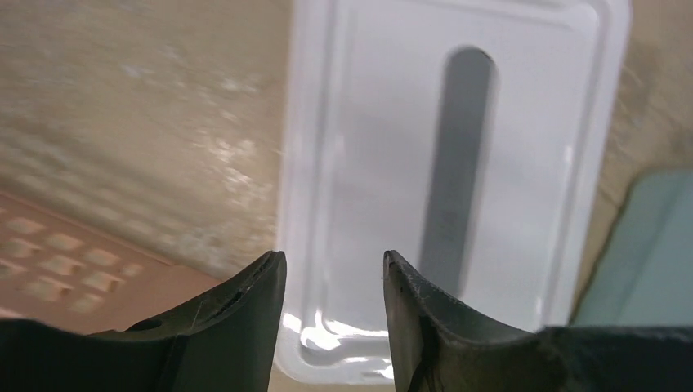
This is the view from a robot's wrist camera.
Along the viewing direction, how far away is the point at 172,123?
8.1 inches from the camera.
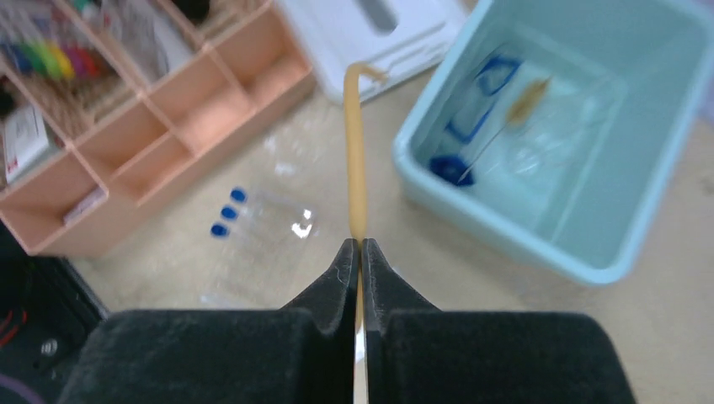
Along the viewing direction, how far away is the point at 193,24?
18.2 inches from the camera.
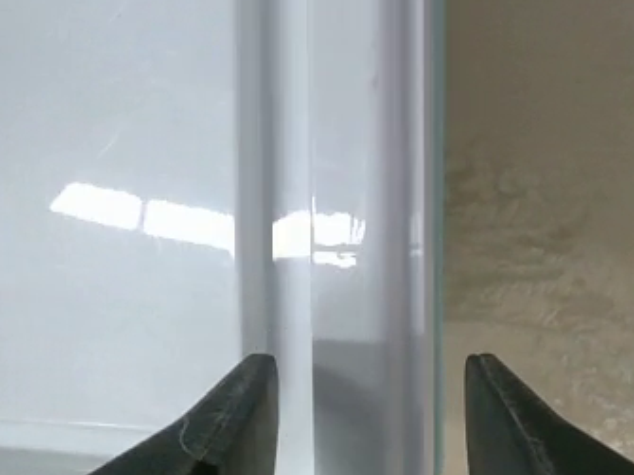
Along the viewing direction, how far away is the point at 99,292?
6.9 inches from the camera.
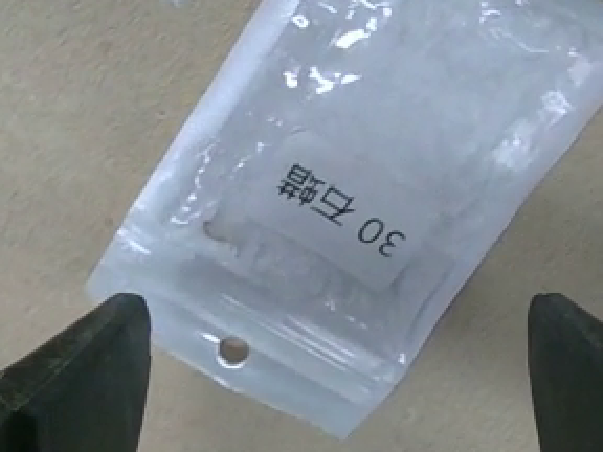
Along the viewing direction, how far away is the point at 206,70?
6.2 inches from the camera.
